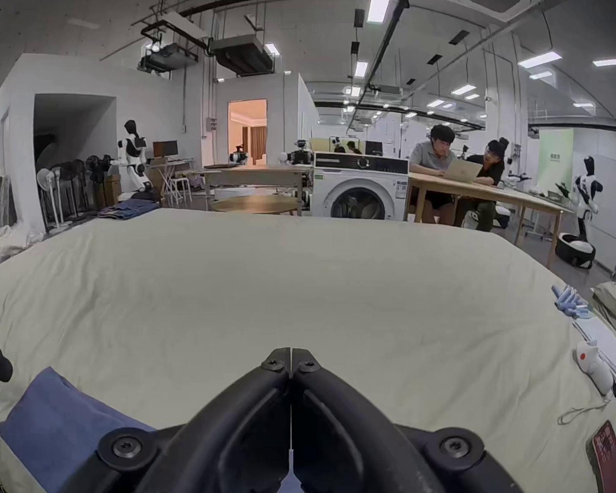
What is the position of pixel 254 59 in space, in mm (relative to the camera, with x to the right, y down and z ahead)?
(-1112, -4233, 4175)

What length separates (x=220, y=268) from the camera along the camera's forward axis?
50.8 cm

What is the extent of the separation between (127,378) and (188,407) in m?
0.098

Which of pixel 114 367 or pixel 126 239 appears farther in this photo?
pixel 126 239

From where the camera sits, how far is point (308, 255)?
61.2 cm

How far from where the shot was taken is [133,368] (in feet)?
0.747

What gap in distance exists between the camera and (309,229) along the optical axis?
2.737 ft

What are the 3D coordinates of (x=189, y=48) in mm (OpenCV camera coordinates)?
(-2737, -4792, 3880)

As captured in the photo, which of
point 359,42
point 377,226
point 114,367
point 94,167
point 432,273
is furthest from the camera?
point 359,42

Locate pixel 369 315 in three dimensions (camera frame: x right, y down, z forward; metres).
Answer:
(0.105, 0.116, 0.383)

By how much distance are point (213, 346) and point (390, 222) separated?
0.868 m

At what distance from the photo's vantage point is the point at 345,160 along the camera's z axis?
132.1 centimetres

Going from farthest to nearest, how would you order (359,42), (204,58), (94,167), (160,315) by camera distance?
(359,42), (204,58), (94,167), (160,315)

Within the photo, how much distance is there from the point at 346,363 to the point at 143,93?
6162 mm

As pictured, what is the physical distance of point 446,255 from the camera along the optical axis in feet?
2.122

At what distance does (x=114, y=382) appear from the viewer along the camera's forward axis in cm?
19.8

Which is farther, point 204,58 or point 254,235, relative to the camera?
point 204,58

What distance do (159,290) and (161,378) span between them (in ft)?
0.725

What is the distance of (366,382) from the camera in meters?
0.257

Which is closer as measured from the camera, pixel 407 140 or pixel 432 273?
pixel 432 273

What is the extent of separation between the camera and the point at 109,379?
199mm

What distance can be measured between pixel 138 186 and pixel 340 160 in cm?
330.5

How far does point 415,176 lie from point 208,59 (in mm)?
6302
